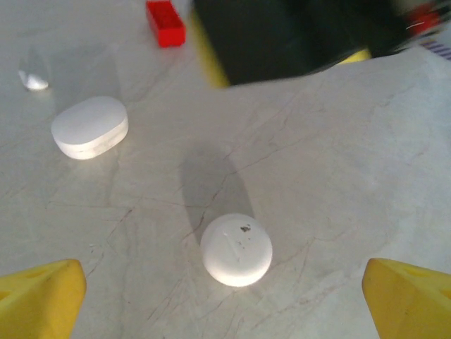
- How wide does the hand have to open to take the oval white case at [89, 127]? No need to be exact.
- Close to 0.06 metres.
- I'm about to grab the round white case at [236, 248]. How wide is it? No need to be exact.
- 0.05 metres
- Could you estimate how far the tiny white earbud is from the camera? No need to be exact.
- Around 0.25 metres.
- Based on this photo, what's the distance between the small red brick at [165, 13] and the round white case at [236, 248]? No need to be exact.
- Looks like 0.28 metres.
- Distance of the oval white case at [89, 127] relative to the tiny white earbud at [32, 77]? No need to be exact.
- About 0.10 metres apart.
